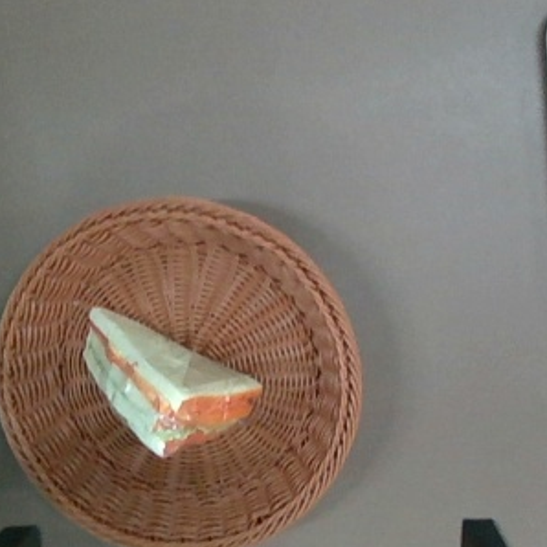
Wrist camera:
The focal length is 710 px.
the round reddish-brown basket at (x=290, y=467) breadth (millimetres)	289
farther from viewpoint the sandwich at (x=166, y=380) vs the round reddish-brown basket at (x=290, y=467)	round reddish-brown basket
